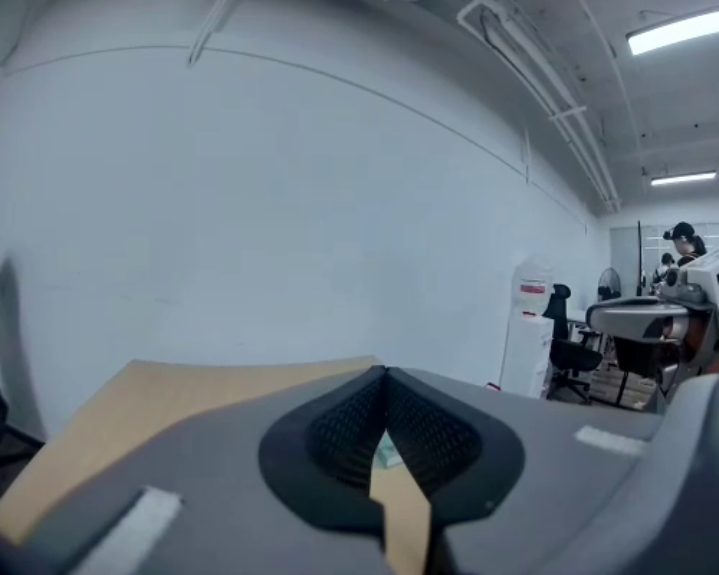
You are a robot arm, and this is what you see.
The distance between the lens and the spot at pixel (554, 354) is 1.506 meters.
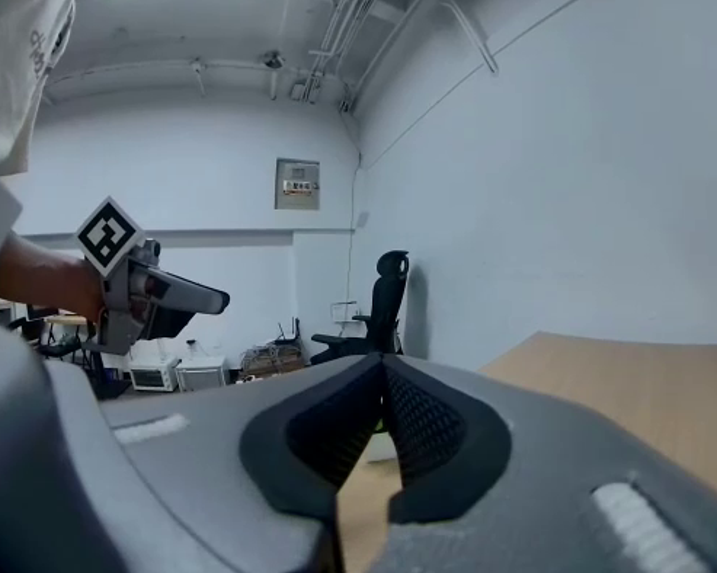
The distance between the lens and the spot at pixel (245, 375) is 1.796 meters.
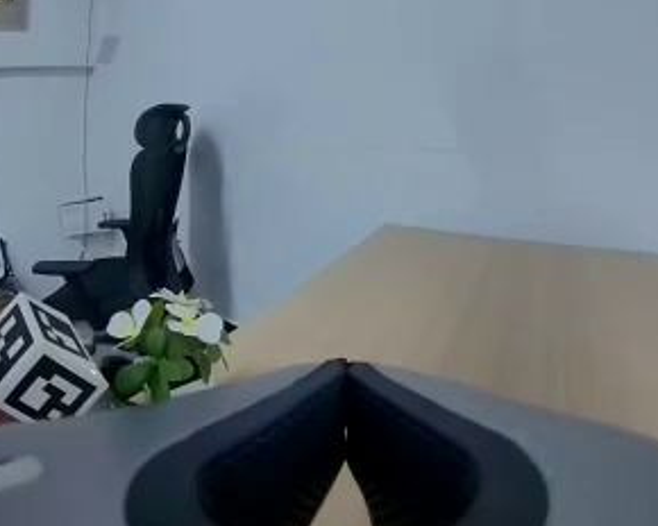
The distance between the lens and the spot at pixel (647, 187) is 0.604 meters.
